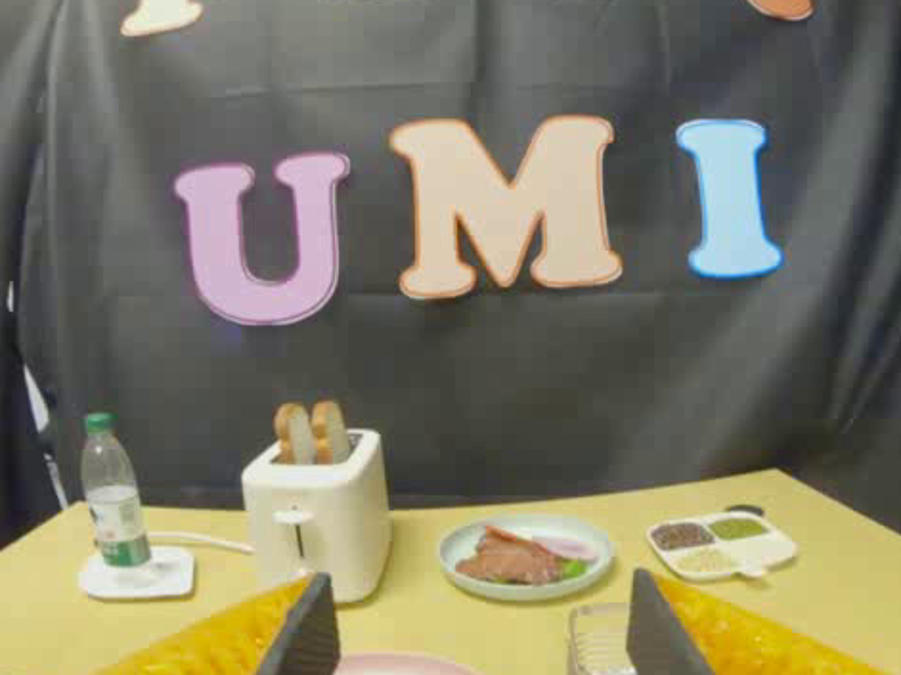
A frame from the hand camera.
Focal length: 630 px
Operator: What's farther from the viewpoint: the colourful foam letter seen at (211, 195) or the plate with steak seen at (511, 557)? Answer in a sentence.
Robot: The colourful foam letter is the farther one.
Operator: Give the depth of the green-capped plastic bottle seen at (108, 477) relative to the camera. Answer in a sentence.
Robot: The depth is 57.0 centimeters.
